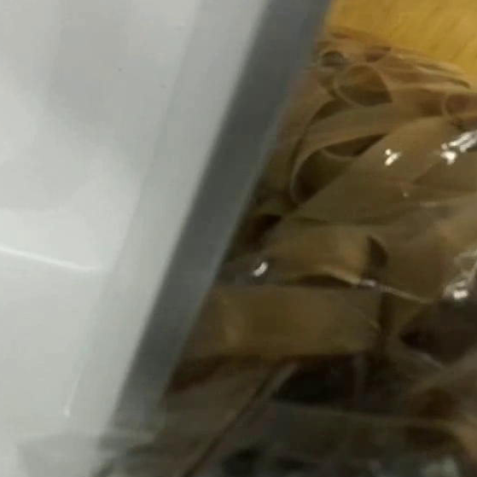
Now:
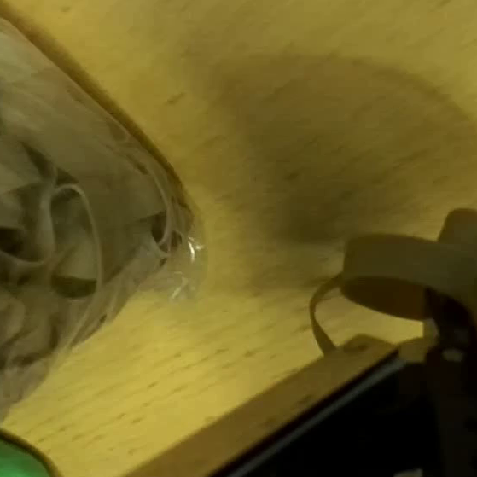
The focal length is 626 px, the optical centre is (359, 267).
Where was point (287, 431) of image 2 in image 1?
on the gripper
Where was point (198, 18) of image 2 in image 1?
out of view
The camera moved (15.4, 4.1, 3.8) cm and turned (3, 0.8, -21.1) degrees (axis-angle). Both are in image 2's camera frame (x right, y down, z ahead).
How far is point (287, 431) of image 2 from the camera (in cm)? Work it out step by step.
Match in image 1: it moves with the camera, so can't triangulate
Estimated depth ≈ 10.1 cm
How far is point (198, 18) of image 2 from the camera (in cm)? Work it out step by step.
Match in image 1: out of view, so can't triangulate
Estimated depth ≈ 18.7 cm
